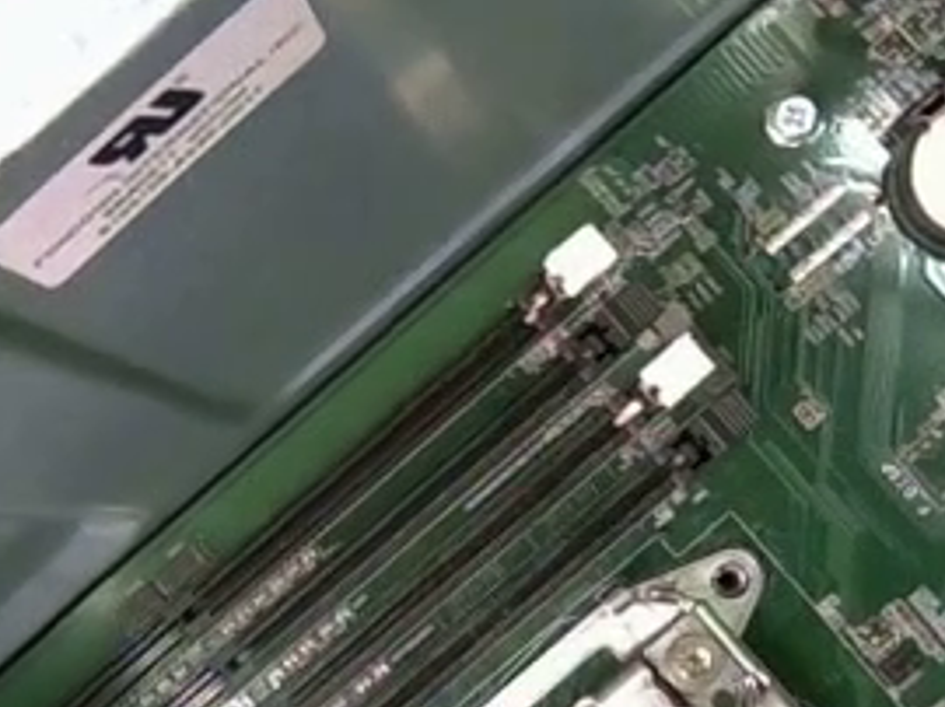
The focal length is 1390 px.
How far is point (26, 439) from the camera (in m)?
0.139
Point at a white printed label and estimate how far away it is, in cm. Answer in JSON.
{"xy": [204, 99], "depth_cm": 10.3}
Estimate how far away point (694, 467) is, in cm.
20.0
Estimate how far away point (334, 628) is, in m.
0.213
